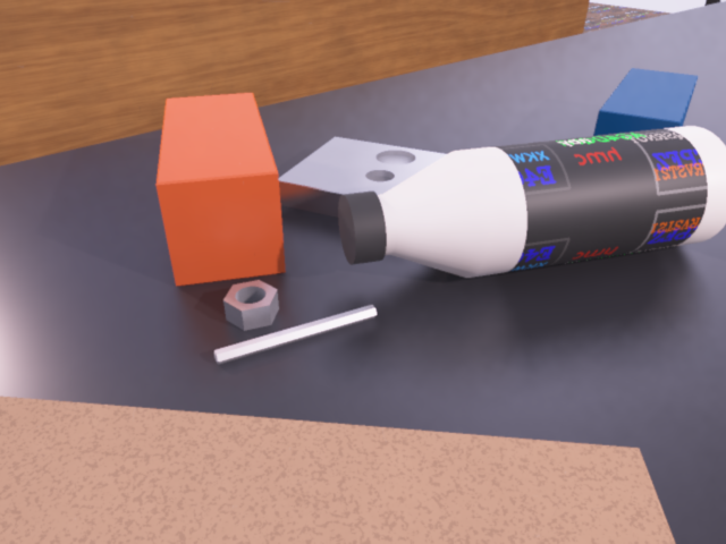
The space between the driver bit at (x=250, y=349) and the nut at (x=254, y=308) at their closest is 1.0 cm.
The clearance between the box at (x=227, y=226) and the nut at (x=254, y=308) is 1.8 cm.
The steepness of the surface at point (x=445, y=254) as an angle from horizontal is 74°.
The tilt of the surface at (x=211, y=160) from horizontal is 0°.
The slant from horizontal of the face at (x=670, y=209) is 79°.
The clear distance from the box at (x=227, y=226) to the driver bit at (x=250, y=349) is 4.3 cm.
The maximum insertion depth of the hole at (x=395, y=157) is 0.3 cm.
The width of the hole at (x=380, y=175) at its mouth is 1.6 cm.
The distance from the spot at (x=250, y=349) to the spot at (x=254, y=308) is 1.8 cm.
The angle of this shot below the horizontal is 33°.
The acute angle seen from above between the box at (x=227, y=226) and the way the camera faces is 14°.
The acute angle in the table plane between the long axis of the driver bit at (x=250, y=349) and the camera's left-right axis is 27°.
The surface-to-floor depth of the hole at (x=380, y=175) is 0.4 cm.
